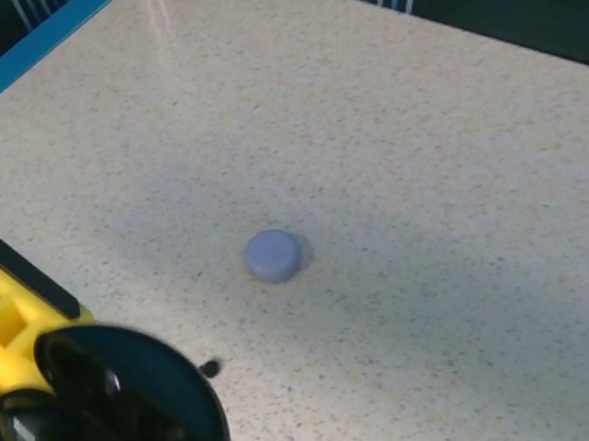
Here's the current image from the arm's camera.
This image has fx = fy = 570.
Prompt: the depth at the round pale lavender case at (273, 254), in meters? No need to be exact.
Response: About 0.49 meters.

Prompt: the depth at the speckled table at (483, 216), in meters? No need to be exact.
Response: About 0.49 meters.

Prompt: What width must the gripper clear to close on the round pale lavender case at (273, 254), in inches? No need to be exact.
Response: About 2 inches.

